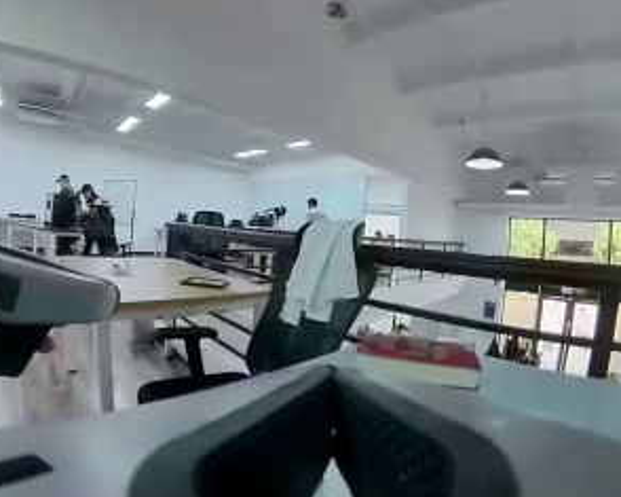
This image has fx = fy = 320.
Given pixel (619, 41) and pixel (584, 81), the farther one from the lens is pixel (584, 81).
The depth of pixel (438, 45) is 3.69 m.
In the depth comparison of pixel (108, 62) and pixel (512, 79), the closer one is pixel (108, 62).
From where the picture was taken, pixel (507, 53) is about 3.49 m away.
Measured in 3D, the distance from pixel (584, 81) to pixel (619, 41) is 0.89 m.
